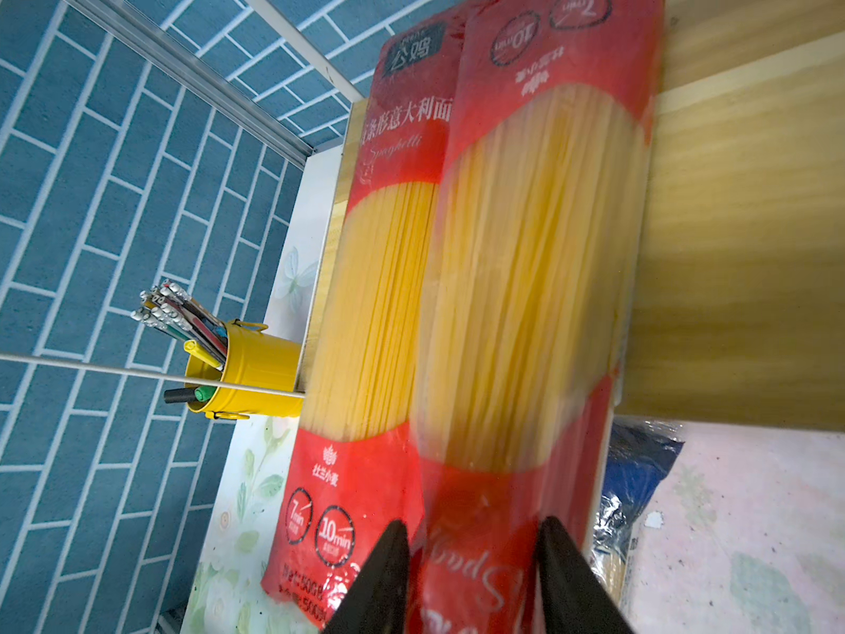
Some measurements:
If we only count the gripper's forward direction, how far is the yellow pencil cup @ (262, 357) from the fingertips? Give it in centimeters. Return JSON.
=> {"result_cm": 27.7}
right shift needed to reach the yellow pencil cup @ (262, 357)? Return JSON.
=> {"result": false}
